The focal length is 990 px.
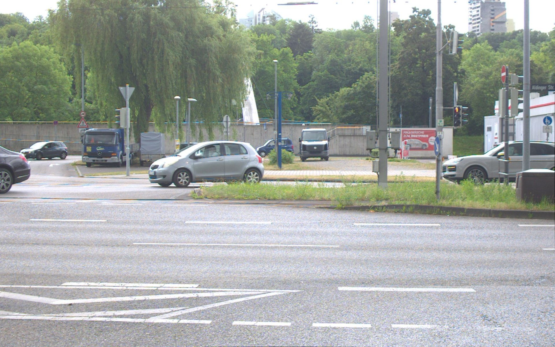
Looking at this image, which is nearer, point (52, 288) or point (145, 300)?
point (145, 300)

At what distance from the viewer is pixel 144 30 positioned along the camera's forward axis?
223ft

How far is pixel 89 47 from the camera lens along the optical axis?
71.0 metres

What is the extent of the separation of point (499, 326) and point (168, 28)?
2411 inches

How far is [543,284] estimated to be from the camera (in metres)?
11.5

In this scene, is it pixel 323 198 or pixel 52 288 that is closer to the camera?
pixel 52 288

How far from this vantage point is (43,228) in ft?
55.7

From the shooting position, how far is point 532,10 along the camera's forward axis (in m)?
25.6

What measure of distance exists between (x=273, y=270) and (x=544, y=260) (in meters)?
3.87

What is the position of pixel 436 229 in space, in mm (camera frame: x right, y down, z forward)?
(2828, 1036, 17456)

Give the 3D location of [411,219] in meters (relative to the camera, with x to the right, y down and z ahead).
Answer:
(2.62, 0.94, 19.07)

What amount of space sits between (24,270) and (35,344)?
4.52 m

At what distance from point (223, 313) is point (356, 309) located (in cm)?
130

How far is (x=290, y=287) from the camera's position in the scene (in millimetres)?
10922

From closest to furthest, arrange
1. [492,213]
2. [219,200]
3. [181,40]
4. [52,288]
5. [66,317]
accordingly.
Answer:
[66,317], [52,288], [492,213], [219,200], [181,40]

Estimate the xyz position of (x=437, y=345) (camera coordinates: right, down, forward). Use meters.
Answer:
(1.29, 1.40, 7.94)

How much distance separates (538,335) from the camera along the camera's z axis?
27.6 ft

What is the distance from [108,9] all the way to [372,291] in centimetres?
5904

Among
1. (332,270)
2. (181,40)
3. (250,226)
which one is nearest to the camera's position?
(332,270)

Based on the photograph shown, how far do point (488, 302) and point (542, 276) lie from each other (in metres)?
2.15

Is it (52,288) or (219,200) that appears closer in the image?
(52,288)

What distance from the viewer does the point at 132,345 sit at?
25.2ft

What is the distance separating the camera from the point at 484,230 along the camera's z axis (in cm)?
1747
